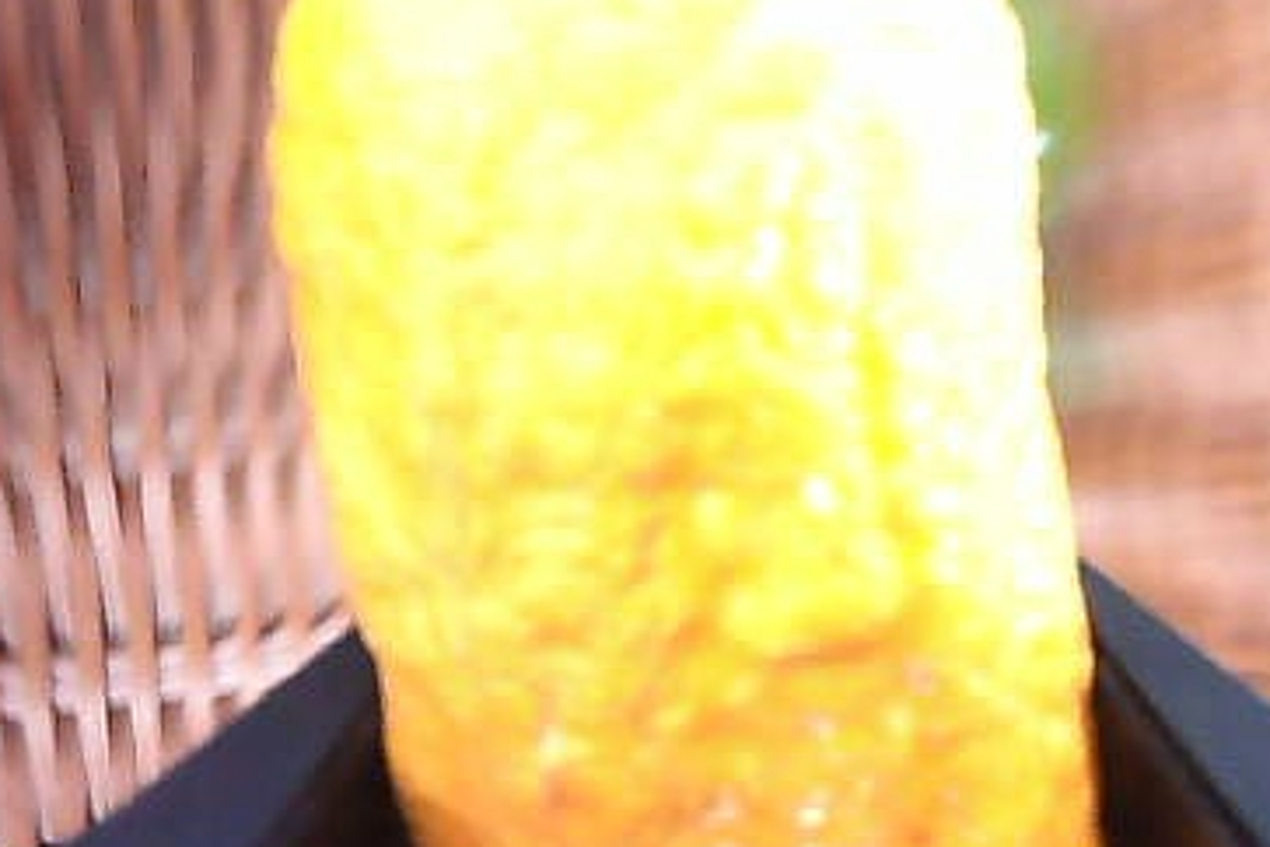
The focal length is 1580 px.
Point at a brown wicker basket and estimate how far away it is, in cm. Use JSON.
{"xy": [40, 554], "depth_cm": 17.5}
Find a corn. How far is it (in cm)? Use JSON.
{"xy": [652, 152], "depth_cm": 8.2}
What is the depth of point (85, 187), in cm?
17.5
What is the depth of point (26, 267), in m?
0.17
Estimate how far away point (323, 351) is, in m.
0.09
